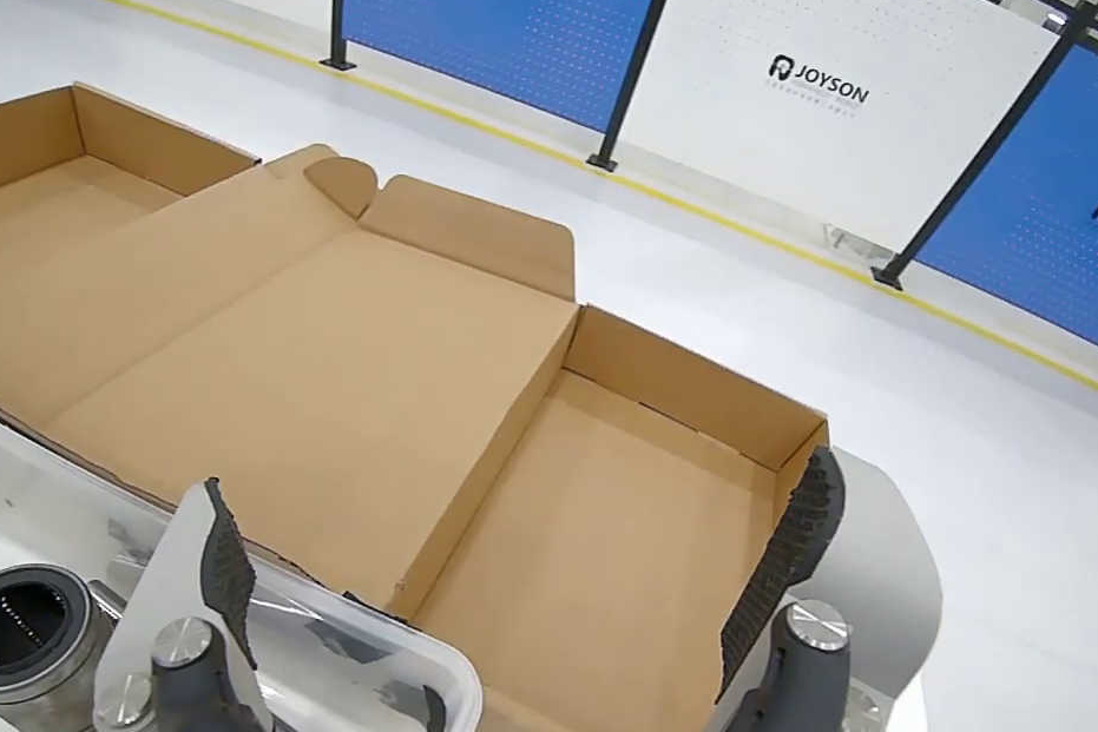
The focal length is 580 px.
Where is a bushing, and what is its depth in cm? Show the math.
Pixel: (20, 650)
Opposite edges: (8, 722), (41, 564)
Size in pixels = √((41 - 8)² + (722 - 564)²) = 161 px
Physical size ≈ 6.0 cm
Distance from the camera = focal length × physical size / size in pixels = 580 × 6.0 / 161 = 21.6 cm
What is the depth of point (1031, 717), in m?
1.12
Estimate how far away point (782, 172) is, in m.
2.38
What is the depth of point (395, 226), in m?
0.47
